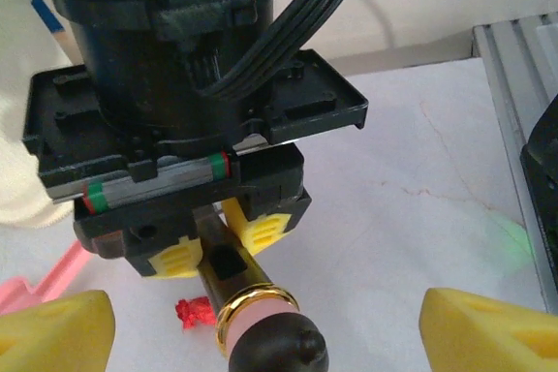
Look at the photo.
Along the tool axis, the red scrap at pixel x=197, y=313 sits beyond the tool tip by 0.176 meters.
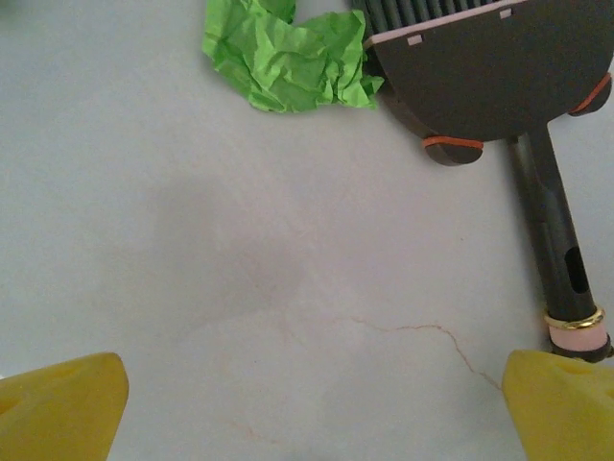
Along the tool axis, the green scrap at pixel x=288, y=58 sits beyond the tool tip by 0.100 meters.
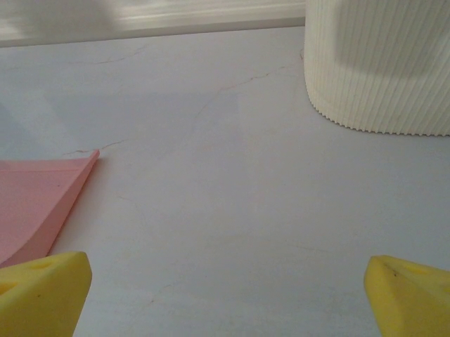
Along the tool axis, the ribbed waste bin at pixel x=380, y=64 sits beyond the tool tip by 0.126 meters.
